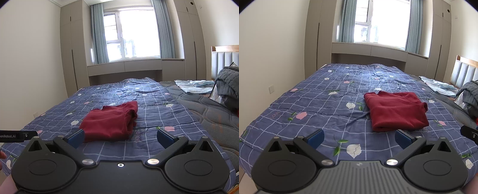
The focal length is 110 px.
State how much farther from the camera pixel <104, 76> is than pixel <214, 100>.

5.3 feet

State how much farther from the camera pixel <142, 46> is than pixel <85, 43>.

1.2 feet

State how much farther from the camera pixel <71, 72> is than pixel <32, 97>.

2.7 feet

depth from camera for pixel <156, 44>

7.2 feet

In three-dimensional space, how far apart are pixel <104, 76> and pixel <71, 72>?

2.2 feet

